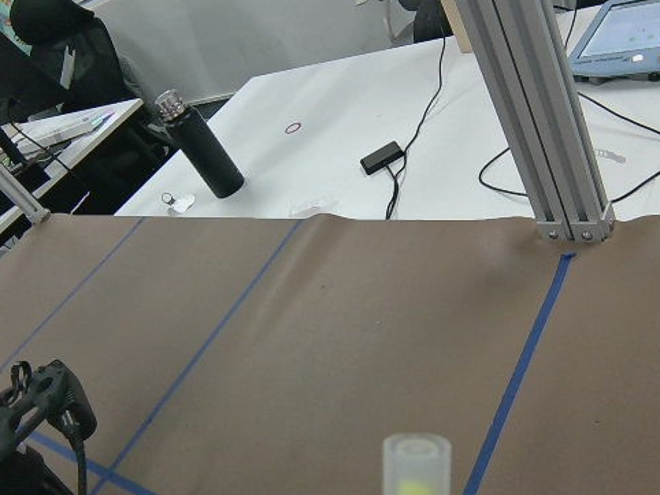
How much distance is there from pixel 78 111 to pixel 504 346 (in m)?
2.300

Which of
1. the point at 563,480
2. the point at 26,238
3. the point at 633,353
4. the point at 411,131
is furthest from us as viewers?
the point at 26,238

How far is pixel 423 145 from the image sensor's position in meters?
1.090

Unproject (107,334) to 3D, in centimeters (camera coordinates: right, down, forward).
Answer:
(-31.6, 12.4, 91.5)

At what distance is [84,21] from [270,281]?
7.272 feet

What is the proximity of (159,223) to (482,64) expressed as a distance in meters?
0.738

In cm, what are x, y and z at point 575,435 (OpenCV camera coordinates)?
(18.3, 14.1, 46.2)

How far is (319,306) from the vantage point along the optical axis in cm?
72.4

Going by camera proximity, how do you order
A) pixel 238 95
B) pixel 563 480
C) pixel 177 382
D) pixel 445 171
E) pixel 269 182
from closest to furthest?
pixel 563 480 < pixel 177 382 < pixel 445 171 < pixel 269 182 < pixel 238 95

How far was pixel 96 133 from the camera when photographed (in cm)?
213.9

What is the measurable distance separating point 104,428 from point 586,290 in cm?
55.9

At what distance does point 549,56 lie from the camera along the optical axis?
1.565 ft

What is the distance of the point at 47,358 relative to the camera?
3.102ft

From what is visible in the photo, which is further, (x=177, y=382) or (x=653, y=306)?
(x=177, y=382)

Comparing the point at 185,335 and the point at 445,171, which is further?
the point at 445,171

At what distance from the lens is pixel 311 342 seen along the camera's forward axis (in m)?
0.688

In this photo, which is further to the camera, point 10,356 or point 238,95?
point 238,95

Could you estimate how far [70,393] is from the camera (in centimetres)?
49.5

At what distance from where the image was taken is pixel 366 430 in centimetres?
56.4

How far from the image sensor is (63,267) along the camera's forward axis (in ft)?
3.847

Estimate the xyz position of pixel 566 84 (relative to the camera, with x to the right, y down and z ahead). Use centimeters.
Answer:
(19.1, -13.2, 50.2)

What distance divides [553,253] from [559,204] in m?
0.053

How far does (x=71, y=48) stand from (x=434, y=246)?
2435 millimetres
